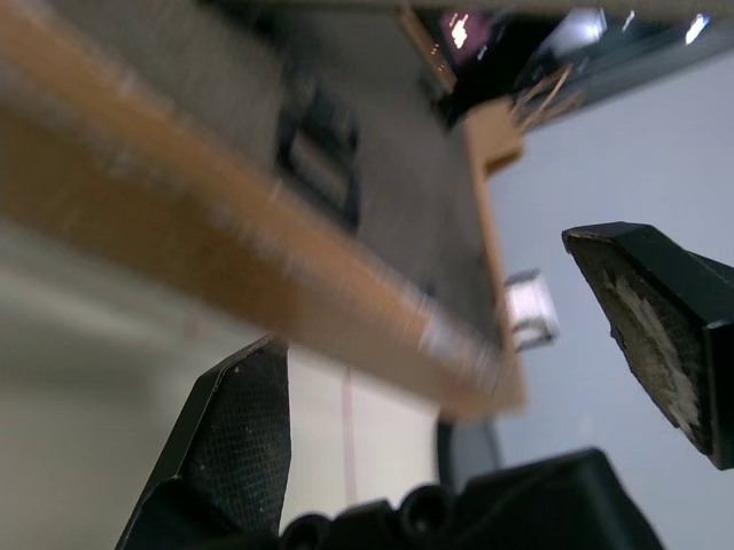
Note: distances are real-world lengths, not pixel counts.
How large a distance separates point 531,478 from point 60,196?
70 millimetres

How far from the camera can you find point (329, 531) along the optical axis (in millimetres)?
58

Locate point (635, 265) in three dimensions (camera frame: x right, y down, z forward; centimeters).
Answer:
(4.3, -0.2, 7.0)

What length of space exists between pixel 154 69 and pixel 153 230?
23 millimetres

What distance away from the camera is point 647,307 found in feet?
0.228

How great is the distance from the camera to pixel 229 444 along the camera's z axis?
7.7 centimetres

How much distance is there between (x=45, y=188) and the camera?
0.062 metres

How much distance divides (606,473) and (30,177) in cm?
7.9

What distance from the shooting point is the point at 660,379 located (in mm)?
74

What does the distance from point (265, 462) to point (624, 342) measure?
71 mm

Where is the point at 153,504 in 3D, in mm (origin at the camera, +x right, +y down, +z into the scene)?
(-30, 33, 65)

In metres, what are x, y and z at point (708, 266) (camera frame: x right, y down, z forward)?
(0.052, -0.001, 0.067)

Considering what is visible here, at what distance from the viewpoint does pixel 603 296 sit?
0.284 ft

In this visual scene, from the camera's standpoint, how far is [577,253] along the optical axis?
93 mm

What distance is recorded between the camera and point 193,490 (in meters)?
0.067

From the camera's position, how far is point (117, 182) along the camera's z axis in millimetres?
61
